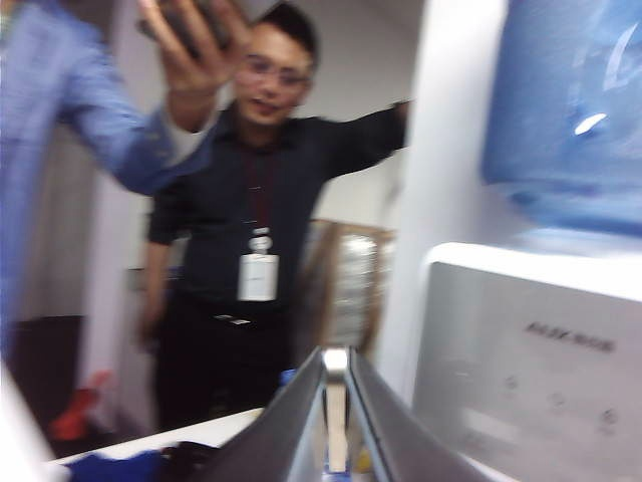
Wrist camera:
Prompt: Give the 3D distance separating the spot at (238, 391) and the spot at (347, 75). (Unit: cm) No need to be exact.
Response: 223

Prompt: How far off is the spot at (342, 57) from whoever took this picture, in cm? No need to be exact.
Response: 282

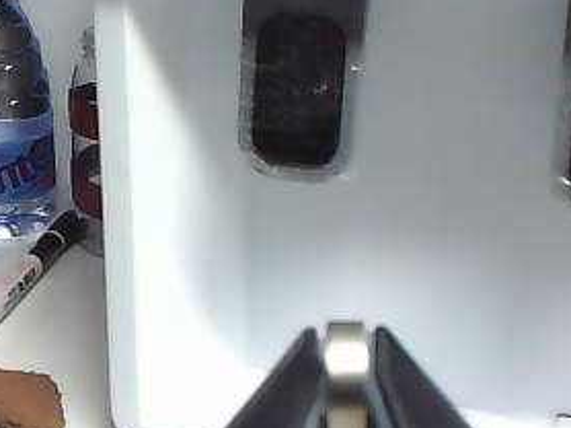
Prompt: Give the 3D distance separating the spot at (535, 340) and the spot at (5, 319). (Unit: cm) No need to be exact.
Response: 28

Prompt: How far off is the spot at (17, 182) from whoever took this picture, in cm? No need to be exact.
Response: 57

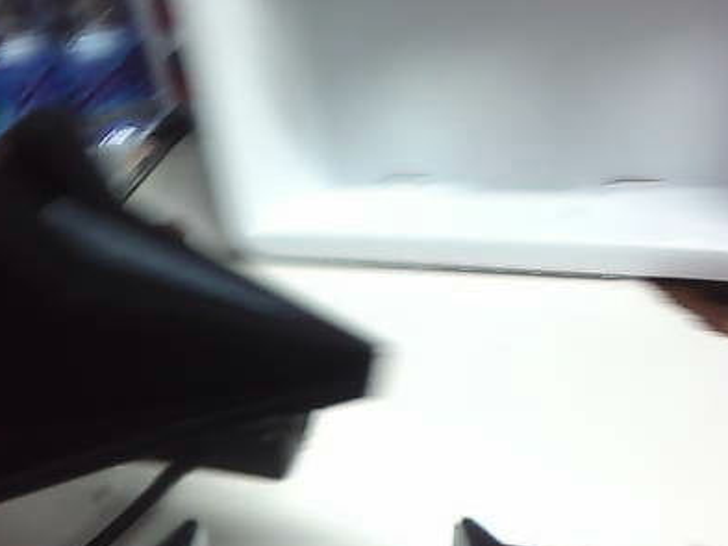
Prompt: Give the 3D distance separating the spot at (714, 111) and the spot at (627, 235). (Unit: cm) No need to be exact.
Response: 6

Prompt: How far off is the spot at (195, 237) from whoever took this picture, in cm? No need to be exact.
Response: 45

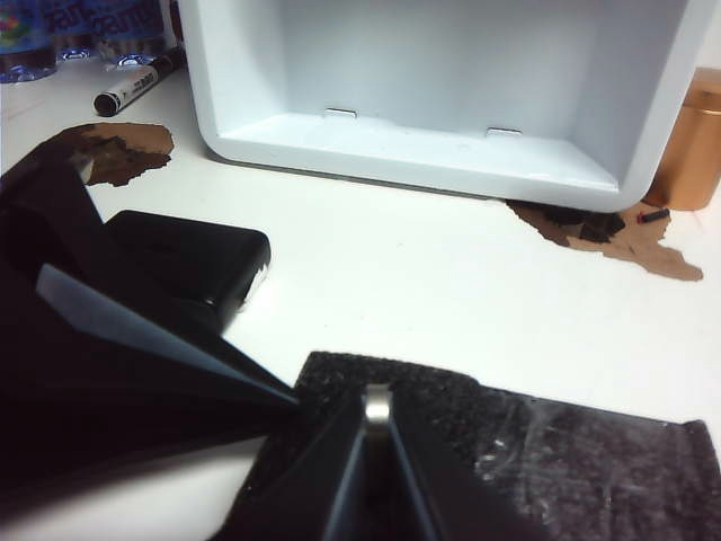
Prompt: Give the 3D distance separating the spot at (239, 165) and the spot at (550, 338). (Unit: cm) No need to be exact.
Response: 20

Prompt: How far off is the spot at (550, 338) from whoever took this picture, in cm? No need to be exact.
Response: 21

